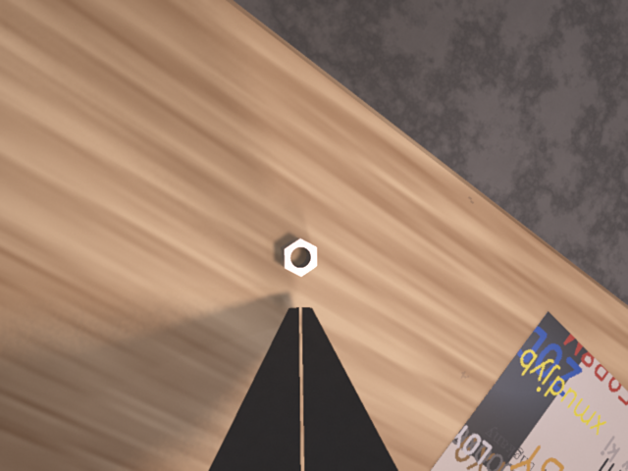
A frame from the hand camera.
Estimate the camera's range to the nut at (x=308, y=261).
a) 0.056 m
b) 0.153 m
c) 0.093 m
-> b) 0.153 m
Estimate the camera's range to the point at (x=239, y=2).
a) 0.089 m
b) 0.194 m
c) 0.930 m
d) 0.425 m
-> c) 0.930 m
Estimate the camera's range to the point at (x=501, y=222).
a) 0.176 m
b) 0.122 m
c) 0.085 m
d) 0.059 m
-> a) 0.176 m
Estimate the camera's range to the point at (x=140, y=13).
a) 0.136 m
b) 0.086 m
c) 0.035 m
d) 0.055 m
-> a) 0.136 m
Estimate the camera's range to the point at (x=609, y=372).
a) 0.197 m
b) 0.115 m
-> a) 0.197 m
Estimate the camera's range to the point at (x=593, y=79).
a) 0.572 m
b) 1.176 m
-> b) 1.176 m
